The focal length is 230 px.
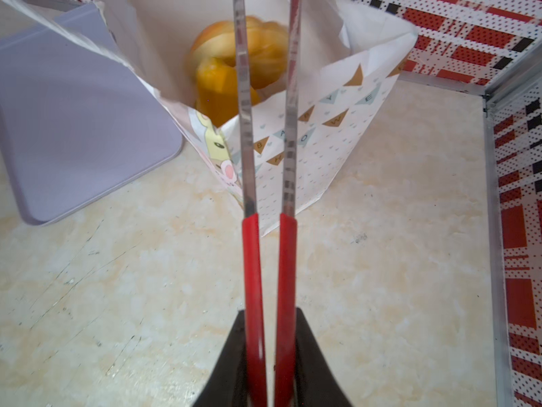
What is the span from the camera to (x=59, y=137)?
0.390 m

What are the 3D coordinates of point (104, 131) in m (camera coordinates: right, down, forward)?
(-0.293, -0.118, 0.395)

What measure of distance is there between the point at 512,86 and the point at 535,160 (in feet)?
0.461

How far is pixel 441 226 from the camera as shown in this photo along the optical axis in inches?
14.37

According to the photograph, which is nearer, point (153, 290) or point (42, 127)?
point (153, 290)

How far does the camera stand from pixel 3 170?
37.4cm

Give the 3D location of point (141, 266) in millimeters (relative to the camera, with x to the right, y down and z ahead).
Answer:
(-194, 88, 341)

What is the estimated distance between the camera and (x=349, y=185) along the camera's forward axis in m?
0.380

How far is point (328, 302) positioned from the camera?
0.333 m

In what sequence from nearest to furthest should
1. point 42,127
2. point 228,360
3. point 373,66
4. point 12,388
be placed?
1. point 228,360
2. point 373,66
3. point 12,388
4. point 42,127

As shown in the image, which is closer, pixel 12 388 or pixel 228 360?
pixel 228 360

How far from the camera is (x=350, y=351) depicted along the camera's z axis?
0.318 m

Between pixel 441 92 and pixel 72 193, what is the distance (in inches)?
26.62

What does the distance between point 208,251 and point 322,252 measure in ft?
0.574

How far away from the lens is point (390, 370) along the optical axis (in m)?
0.313

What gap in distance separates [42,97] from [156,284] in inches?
15.47

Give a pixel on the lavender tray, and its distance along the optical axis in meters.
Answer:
(74,116), 0.401 meters

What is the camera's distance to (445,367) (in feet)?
1.032

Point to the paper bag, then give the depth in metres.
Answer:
[320,148], 0.198 metres
